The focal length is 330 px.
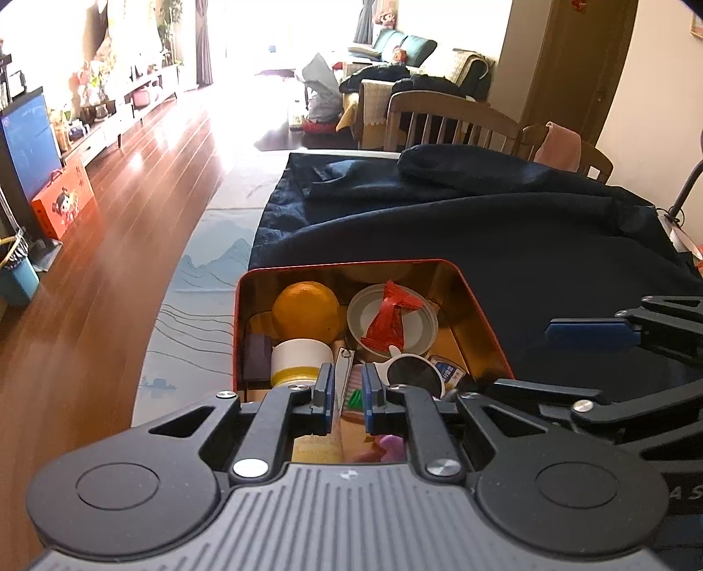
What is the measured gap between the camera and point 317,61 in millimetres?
1972

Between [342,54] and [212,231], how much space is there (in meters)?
3.789

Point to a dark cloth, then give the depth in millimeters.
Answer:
[483, 228], 395 millimeters

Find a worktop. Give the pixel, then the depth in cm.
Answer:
[193,281], 31.8 cm

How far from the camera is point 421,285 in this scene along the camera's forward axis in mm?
296

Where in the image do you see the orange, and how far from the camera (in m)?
(307,313), 0.235 m

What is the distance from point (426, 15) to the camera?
7.770 feet

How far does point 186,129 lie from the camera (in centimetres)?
251.8

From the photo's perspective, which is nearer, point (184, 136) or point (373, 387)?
point (373, 387)

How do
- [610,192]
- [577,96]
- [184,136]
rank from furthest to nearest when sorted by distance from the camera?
1. [184,136]
2. [577,96]
3. [610,192]

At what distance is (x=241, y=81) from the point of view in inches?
136.99

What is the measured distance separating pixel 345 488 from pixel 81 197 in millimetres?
2366

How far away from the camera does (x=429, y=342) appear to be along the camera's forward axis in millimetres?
255

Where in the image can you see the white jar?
(301, 357)

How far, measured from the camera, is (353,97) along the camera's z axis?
1.890m

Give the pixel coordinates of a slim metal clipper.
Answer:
[342,371]

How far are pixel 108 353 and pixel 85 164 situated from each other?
1.641 m

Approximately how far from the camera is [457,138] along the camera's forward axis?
3.261 feet

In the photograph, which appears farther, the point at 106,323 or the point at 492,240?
the point at 106,323

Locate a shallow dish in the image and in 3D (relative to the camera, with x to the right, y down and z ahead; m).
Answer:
[422,333], at (0.062, 0.033, 0.268)

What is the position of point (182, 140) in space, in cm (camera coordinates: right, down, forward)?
(-140.3, -130.7, 233.9)

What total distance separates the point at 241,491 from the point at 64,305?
169.9 centimetres

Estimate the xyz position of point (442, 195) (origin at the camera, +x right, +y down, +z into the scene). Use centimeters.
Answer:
(14.0, -14.5, 45.8)
